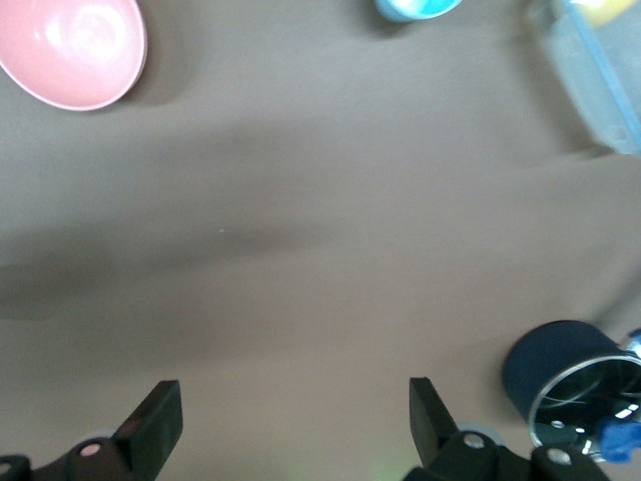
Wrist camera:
### The pot near (561, 376) right of the gripper?
Yes.

### Along the gripper's forward direction, how far do the fingertips have left to the pot near (561, 376), in cm? A rough figure will do. Leave out the unit.
28

